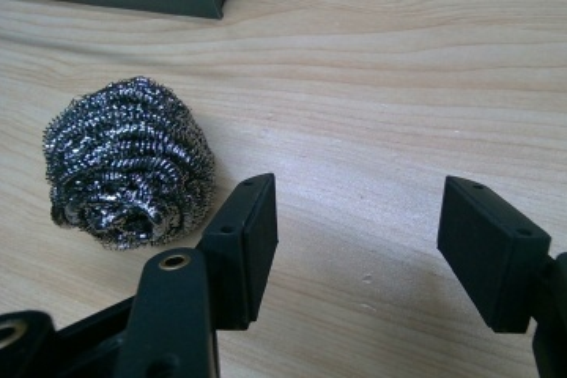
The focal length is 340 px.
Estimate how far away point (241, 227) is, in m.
0.07
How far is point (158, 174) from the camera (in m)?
0.11
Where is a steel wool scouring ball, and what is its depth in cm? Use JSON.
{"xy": [129, 174], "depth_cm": 10.2}
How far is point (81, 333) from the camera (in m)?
0.06
